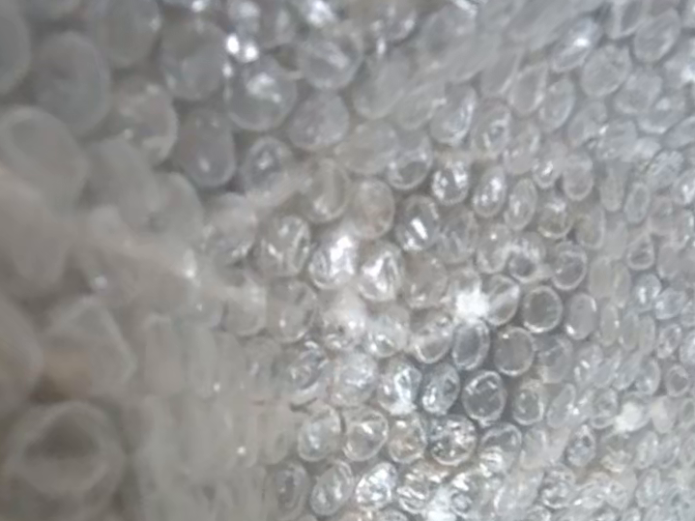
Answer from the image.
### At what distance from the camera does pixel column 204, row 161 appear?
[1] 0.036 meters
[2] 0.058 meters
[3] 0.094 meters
3

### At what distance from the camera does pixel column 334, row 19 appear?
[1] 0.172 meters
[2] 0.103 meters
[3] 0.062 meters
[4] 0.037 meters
2

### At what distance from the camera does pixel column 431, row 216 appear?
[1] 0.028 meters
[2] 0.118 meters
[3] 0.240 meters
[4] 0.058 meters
2

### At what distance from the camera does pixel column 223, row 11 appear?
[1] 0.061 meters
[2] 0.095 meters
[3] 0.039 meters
2

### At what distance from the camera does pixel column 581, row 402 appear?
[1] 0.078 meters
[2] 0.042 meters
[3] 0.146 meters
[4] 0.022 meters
3

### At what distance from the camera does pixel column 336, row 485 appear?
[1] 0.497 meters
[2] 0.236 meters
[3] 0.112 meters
3

